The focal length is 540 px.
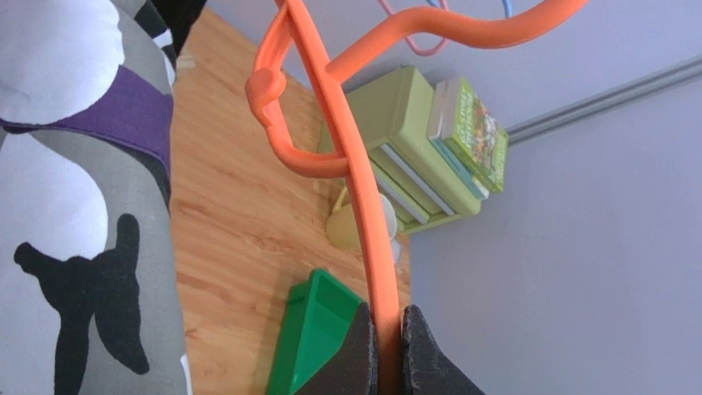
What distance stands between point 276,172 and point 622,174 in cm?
62.4

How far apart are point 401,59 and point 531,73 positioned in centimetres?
24.7

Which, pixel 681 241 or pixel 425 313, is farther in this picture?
pixel 425 313

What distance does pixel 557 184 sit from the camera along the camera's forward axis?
103.8cm

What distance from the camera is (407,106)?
35.27 inches

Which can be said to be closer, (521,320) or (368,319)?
(368,319)

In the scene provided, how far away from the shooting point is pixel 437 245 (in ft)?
3.776

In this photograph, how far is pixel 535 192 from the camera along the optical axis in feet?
3.475

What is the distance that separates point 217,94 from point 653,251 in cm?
75.1

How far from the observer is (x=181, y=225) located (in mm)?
702

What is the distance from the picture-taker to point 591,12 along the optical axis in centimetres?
87.1

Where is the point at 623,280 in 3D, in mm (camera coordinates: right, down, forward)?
(470, 142, 885)

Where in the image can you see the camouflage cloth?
(21, 246)

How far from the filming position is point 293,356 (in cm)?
71.8

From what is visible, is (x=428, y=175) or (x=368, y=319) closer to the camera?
(x=368, y=319)

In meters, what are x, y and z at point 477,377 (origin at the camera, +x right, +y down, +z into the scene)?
(0.239, 0.338, 0.977)

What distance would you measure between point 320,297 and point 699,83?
2.538ft

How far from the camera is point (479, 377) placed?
0.975 meters
